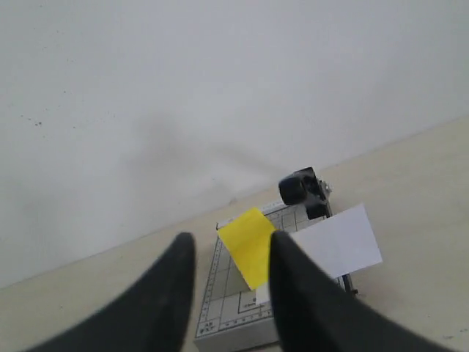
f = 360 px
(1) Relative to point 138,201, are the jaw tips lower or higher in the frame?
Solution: lower
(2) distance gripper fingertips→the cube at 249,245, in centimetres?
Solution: 30.6
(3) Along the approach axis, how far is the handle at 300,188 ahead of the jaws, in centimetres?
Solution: 13.5
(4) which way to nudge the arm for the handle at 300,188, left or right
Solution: right
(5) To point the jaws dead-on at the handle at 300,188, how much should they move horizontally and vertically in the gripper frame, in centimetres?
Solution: right by 5.0 and down by 3.8
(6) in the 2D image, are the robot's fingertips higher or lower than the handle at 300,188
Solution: lower
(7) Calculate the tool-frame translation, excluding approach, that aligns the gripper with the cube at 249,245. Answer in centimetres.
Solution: right by 2.2 and down by 16.6
